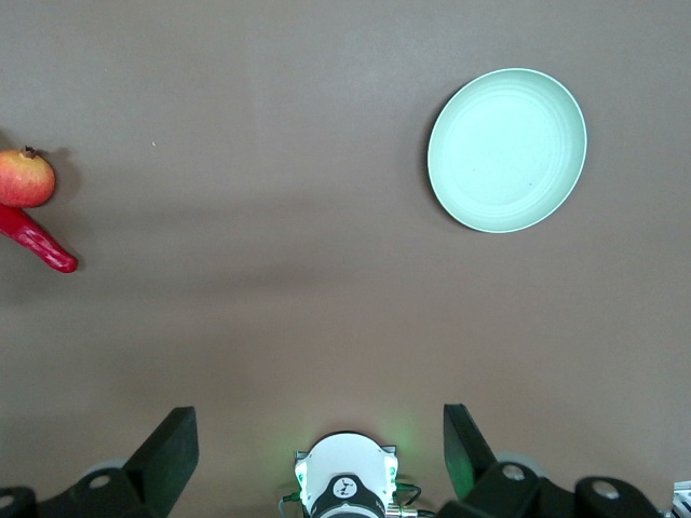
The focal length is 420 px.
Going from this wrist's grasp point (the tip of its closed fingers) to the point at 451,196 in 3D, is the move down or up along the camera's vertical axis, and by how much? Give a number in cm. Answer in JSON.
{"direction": "up", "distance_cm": 15.3}

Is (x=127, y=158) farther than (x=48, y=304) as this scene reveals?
No

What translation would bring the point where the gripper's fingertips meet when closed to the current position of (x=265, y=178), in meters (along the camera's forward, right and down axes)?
(0.442, -0.110, -0.179)

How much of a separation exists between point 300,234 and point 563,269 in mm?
416

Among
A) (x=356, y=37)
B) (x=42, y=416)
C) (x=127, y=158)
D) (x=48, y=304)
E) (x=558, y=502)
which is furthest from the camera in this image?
(x=42, y=416)

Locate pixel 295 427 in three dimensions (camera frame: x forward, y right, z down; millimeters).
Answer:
(741, -94, 298)

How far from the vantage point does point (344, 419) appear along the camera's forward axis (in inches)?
29.02

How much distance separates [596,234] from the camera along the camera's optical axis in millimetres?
641

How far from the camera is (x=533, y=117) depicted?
1.910 feet

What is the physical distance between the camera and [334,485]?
25.80 inches

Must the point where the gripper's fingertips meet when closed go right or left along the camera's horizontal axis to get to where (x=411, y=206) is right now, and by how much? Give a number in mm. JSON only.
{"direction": "right", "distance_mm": 106}

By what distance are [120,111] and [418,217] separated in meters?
0.447

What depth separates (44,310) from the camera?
0.663 metres

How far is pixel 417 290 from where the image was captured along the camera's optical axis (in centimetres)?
66.4

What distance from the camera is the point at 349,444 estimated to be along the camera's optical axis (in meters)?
0.729

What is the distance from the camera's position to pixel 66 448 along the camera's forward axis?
2.450 feet

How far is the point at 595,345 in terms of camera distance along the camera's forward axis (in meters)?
0.701

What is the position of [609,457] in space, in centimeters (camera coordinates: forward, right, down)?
(77.5, 49.0, 36.8)

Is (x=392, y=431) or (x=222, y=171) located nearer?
(x=222, y=171)

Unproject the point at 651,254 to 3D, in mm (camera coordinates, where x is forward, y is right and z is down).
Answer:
(652, 478, -10)

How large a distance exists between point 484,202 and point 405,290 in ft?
0.590

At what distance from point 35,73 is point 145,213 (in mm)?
225

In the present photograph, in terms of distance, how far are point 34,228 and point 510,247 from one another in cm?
70.6

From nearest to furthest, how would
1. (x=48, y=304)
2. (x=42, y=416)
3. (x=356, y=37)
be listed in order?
(x=356, y=37)
(x=48, y=304)
(x=42, y=416)

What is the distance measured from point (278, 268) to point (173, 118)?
0.259 metres

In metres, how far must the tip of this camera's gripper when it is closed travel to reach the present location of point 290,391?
0.584

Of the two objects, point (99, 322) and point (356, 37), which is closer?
point (356, 37)
